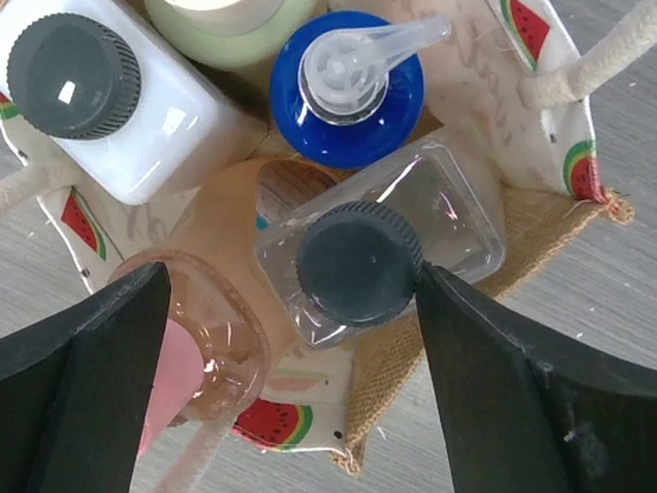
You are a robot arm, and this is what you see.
### So how far away from us is the blue pump-top bottle located at (351, 87) in this picture? A rough figure will do. Reply in plain English.
The distance between the camera and the blue pump-top bottle located at (351, 87) comes out to 16 centimeters.

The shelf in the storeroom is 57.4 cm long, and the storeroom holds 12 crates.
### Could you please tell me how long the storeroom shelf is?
It is 57.4 cm long.

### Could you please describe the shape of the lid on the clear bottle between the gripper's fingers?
The lid is round, with a flat top.

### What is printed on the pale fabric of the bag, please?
The pale fabric is printed with red and green watermelon slices.

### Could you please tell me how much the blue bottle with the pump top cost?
I'm sorry, but I can't tell the price of the blue bottle from this photo.

